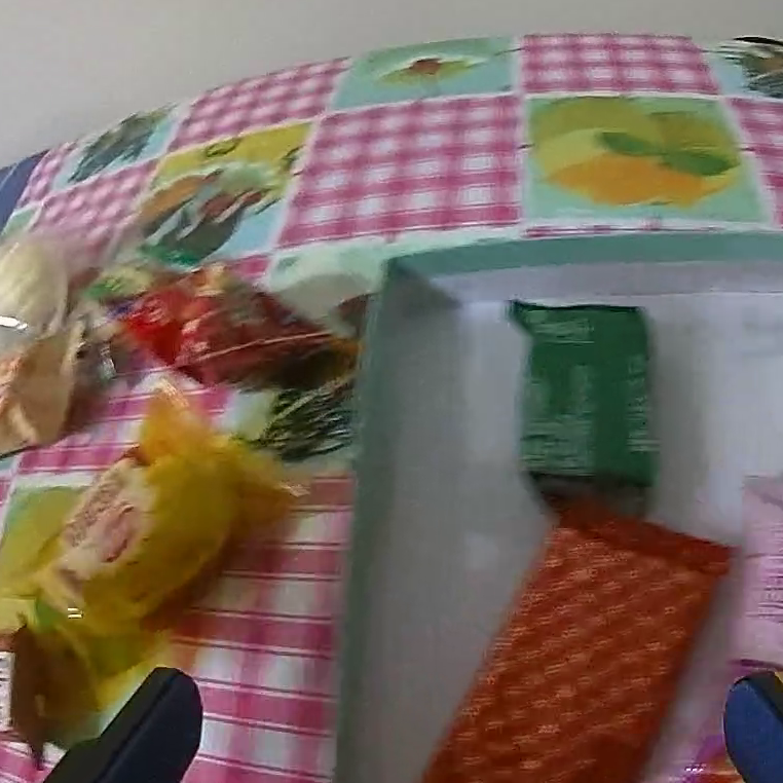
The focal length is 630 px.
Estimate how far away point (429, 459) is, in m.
0.223
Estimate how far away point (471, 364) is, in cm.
23.8
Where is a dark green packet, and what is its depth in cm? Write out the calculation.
Location: (586, 410)
Edges: (522, 411), (648, 403)
Size in the image = √((648 − 522)² + (411 − 403)²) = 126 px
Physical size ≈ 4.0 cm
Distance = focal length × physical size / size in the image = 630 × 4.0 / 126 = 20.0 cm
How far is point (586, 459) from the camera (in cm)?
18.2
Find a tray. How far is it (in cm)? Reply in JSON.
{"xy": [774, 331], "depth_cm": 22.3}
